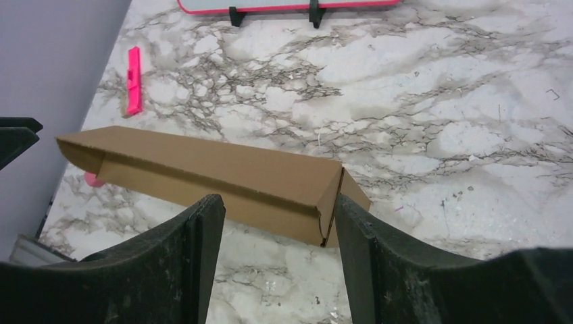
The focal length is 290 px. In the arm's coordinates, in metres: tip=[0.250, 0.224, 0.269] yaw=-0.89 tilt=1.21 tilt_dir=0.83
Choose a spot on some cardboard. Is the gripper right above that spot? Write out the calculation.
Cardboard: pixel (279, 187)
Where the gripper would land: (302, 211)
Offset right in the image ~ -0.020 m
Offset up in the image ~ 0.019 m
Image right, in the arm's axes = (cos(yaw), sin(yaw)) = (cos(-0.89), sin(-0.89)) = (0.629, -0.777)
Image up, in the arm's axes = (-sin(yaw), cos(yaw)) = (0.777, 0.629)
Move = offset right * image right + offset up * image up = -0.020 * (0.629, -0.777) + 0.019 * (0.777, 0.629) = (0.002, 0.027) m
Target = tip + move = (0.250, 0.224) + (0.002, 0.027) = (0.252, 0.251) m
Distance to move = sqrt(0.002**2 + 0.027**2) = 0.027 m
Lined up (within 0.02 m)? 0.027 >= 0.02, so no
